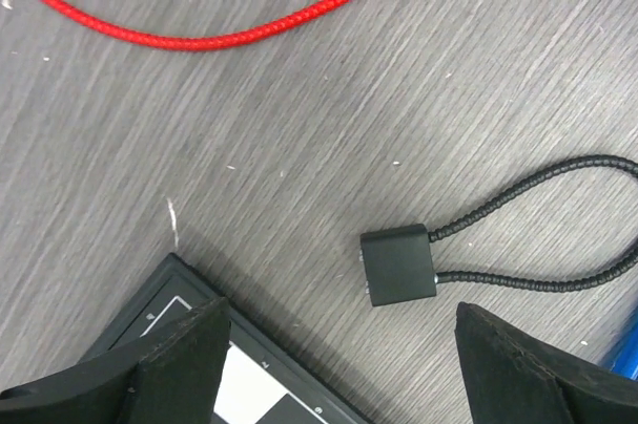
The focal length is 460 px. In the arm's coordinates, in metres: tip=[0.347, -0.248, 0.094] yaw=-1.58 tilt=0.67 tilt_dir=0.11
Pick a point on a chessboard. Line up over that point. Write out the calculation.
Chessboard: pixel (271, 420)
Where the gripper would land: (355, 257)
Error right in the picture ≈ -0.041 m
Error up in the picture ≈ -0.081 m
Picture right, in the arm's axes = (cos(yaw), sin(yaw)) = (cos(-1.58), sin(-1.58)) = (-0.009, -1.000)
Picture up, in the arm's axes = (-sin(yaw), cos(yaw)) = (1.000, -0.009)
Move = error right × picture right + error up × picture up = -0.041 × (-0.009, -1.000) + (-0.081) × (1.000, -0.009) = (-0.081, 0.042) m
New position = tip + move = (0.347, -0.248) + (-0.081, 0.042) = (0.266, -0.206) m
Distance to move = √((-0.081)² + 0.042²) = 0.091 m
Lined up before moving (within 0.02 m)? 0.091 ≥ 0.02, so no
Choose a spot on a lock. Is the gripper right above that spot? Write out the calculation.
Lock: pixel (398, 265)
Where the gripper would land: (355, 257)
Error right in the picture ≈ 0.020 m
Error up in the picture ≈ 0.000 m
Picture right, in the arm's axes = (cos(yaw), sin(yaw)) = (cos(-1.58), sin(-1.58)) = (-0.009, -1.000)
Picture up, in the arm's axes = (-sin(yaw), cos(yaw)) = (1.000, -0.009)
Move = error right × picture right + error up × picture up = 0.020 × (-0.009, -1.000) + 0.000 × (1.000, -0.009) = (0.000, -0.020) m
New position = tip + move = (0.347, -0.248) + (0.000, -0.020) = (0.347, -0.268) m
Distance to move = √(0.000² + (-0.020)²) = 0.02000 m
Lined up (within 0.02 m)? 0.02000 ≥ 0.02, so no
